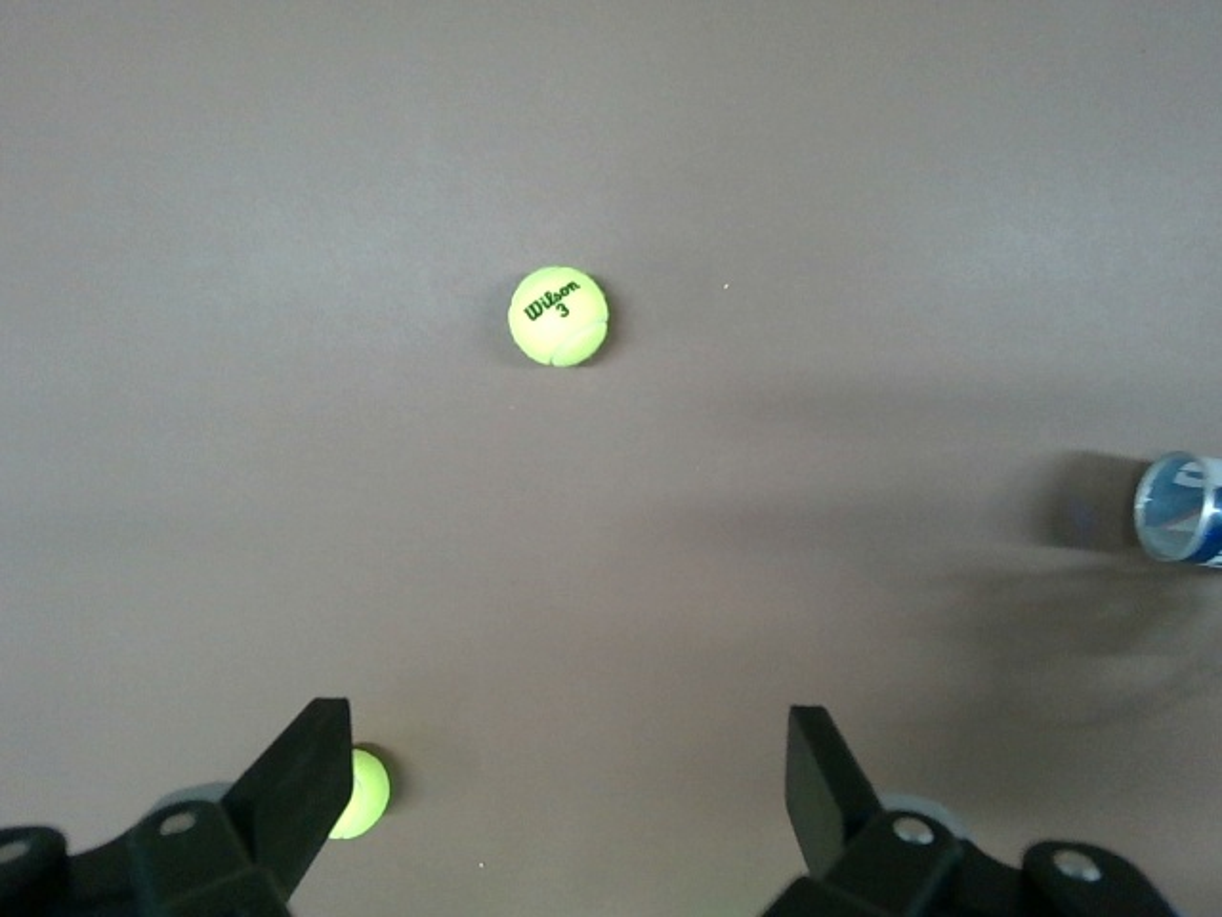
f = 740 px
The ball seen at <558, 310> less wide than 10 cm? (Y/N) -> Y
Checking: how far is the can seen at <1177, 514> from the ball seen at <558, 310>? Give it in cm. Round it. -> 46 cm
